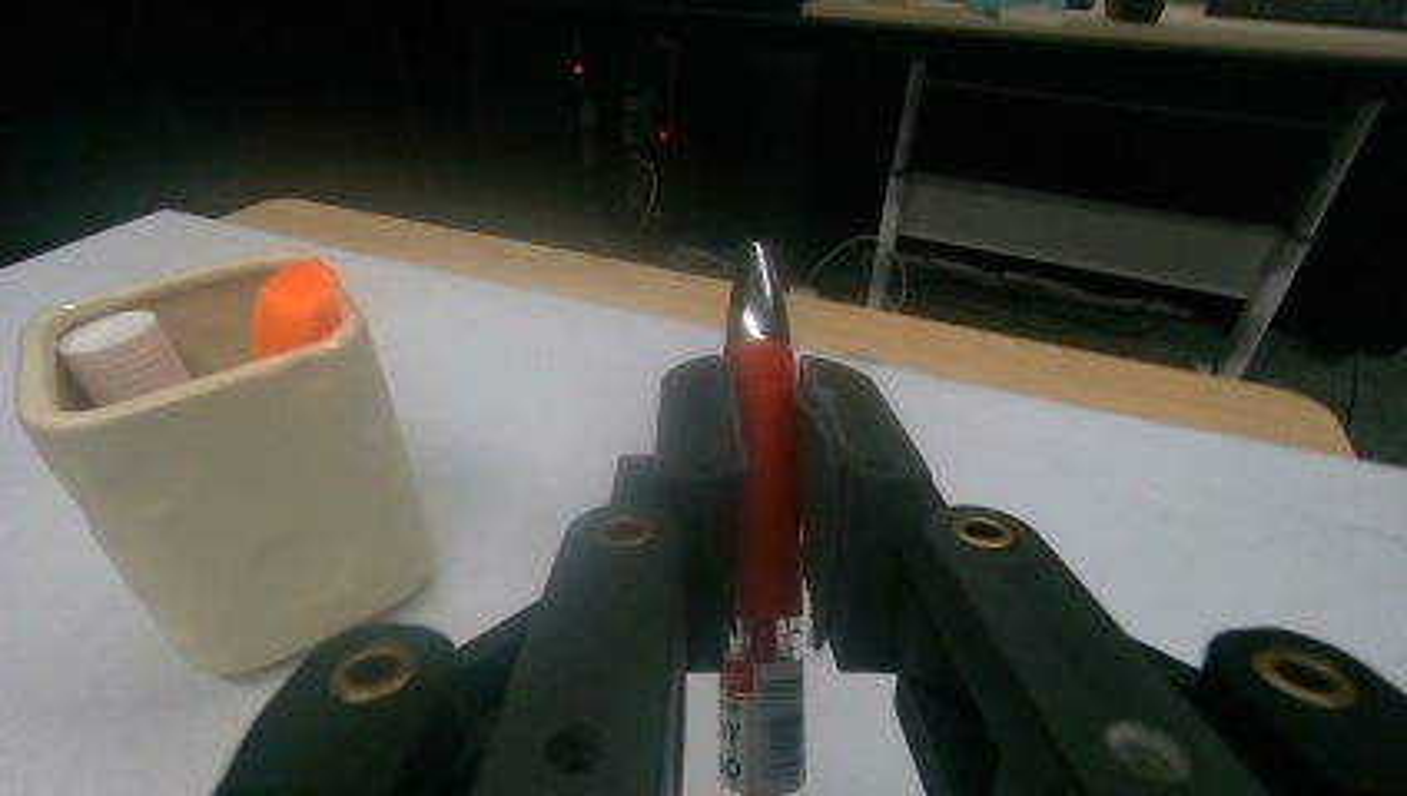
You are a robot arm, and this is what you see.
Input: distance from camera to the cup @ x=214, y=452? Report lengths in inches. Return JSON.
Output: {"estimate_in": 7.3}
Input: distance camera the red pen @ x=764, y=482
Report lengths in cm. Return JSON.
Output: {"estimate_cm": 9.4}
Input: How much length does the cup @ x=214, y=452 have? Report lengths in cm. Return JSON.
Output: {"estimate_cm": 12.5}
